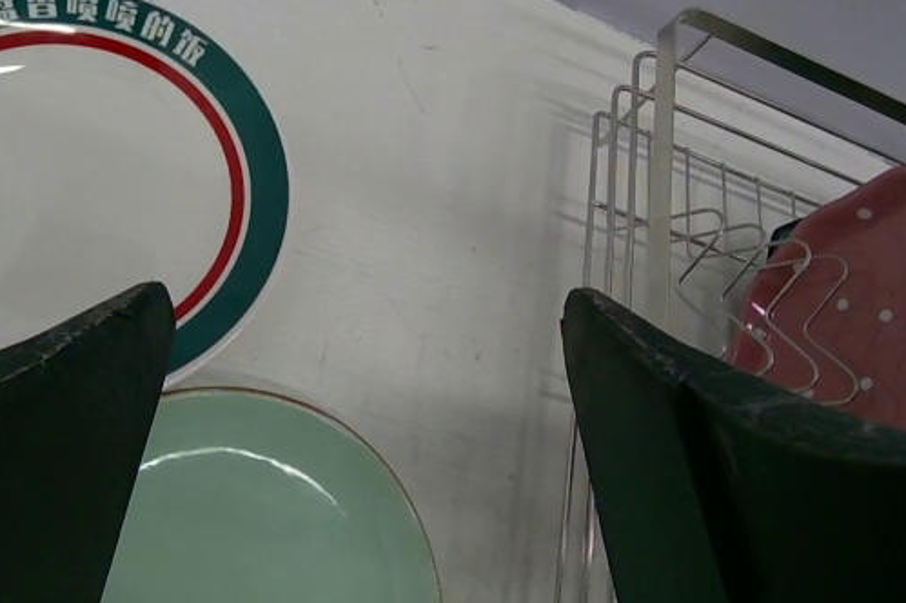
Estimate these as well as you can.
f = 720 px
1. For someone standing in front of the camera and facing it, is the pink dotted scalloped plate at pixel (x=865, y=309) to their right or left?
Left.
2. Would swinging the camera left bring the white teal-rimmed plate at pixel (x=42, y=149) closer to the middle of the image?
Yes.
